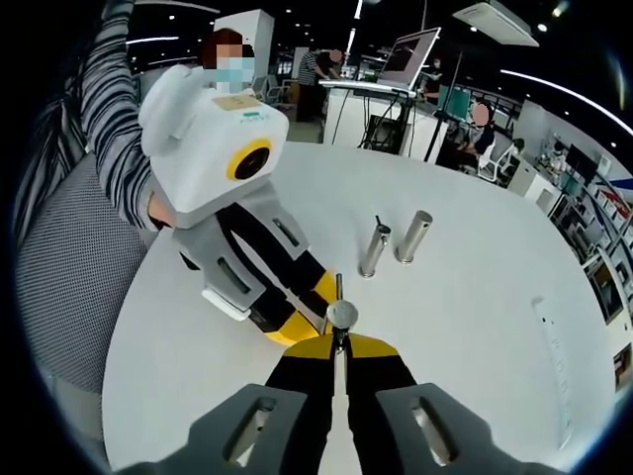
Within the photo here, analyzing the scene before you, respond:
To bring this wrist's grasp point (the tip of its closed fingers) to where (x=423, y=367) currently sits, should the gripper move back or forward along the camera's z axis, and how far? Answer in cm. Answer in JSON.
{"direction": "forward", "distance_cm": 2.7}

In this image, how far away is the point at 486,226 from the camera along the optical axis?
13.23 inches

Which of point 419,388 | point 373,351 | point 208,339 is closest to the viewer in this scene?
point 419,388

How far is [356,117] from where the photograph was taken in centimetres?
166.6

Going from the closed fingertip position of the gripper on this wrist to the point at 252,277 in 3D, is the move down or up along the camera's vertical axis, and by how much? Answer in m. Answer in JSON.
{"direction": "up", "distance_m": 0.040}

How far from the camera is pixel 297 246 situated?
5.92 inches

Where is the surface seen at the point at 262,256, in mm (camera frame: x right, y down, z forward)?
(-49, 11, 148)

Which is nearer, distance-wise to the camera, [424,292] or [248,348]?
[248,348]

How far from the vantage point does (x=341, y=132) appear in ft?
5.910

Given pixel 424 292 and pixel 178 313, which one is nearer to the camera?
pixel 178 313

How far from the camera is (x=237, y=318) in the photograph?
0.110 m

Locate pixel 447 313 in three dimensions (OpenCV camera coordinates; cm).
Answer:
(13.1, 7.9, 19.5)

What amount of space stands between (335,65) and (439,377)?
4.111 metres

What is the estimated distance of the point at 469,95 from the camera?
1065mm

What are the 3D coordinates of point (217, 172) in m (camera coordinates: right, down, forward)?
(-0.052, -0.032, 0.083)

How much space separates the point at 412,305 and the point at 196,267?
0.198 metres

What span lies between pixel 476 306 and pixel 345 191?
259mm

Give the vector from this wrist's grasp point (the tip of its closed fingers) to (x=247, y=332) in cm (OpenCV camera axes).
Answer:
(-7.5, 1.7, 3.5)

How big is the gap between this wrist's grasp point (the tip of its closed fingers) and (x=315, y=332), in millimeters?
14

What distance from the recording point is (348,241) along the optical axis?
0.254m

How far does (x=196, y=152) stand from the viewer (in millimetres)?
70

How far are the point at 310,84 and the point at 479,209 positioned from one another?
3.627 meters

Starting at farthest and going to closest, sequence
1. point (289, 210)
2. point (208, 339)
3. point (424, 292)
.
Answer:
point (289, 210) → point (424, 292) → point (208, 339)

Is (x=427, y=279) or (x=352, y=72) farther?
(x=352, y=72)

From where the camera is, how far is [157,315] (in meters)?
0.148

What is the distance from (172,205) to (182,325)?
0.431 feet

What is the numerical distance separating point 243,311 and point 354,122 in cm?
198.4
